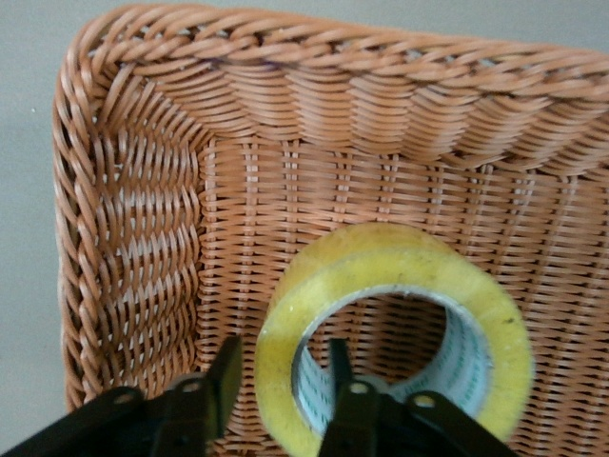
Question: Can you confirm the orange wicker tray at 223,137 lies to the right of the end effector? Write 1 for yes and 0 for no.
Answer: 0

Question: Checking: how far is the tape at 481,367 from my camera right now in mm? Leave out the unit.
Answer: 156

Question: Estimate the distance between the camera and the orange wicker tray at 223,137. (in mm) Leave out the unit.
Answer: 180

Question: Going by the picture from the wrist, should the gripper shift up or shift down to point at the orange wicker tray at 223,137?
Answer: up

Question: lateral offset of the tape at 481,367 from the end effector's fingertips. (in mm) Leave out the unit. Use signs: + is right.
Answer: 84

